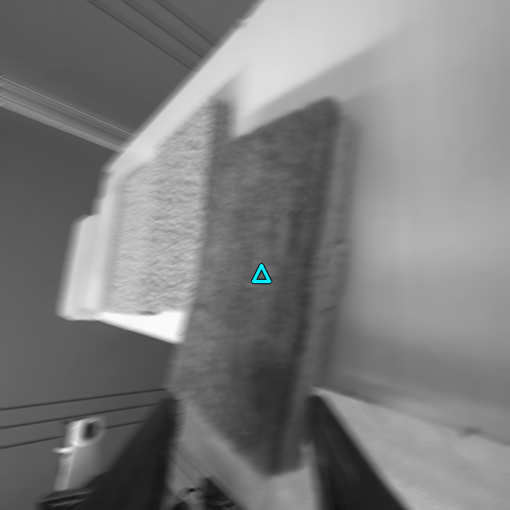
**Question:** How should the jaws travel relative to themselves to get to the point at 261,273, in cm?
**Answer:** The displacement from the fingertips to the point at 261,273 in the end-effector frame is 0.9 centimeters right, 3.1 centimeters up and 3.0 centimeters forward.

